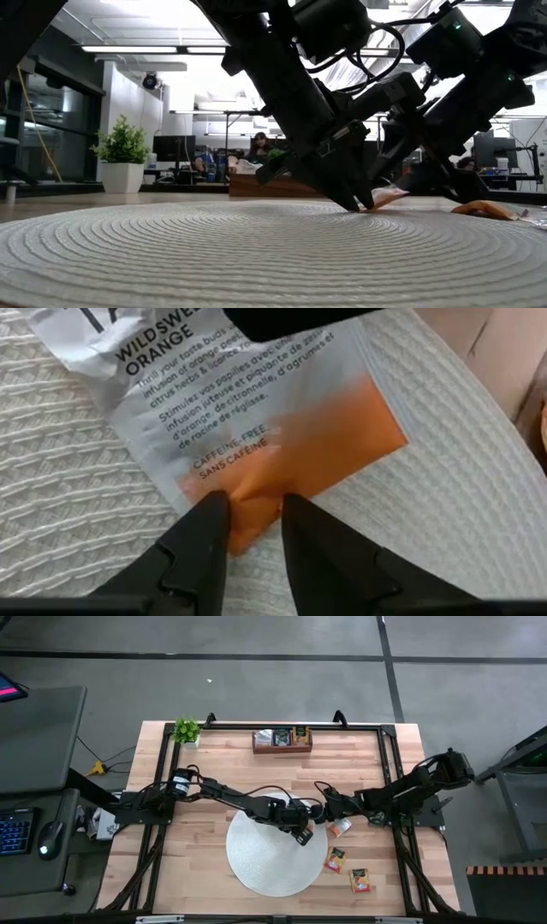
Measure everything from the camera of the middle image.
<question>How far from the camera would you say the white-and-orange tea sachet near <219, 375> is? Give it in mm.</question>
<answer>91</answer>
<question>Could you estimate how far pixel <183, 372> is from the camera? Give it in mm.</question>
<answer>88</answer>
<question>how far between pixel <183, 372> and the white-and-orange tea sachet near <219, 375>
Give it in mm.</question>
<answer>8</answer>
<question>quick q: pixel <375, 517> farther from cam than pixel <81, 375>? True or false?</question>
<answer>true</answer>
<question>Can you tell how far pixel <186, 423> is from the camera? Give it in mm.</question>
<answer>90</answer>
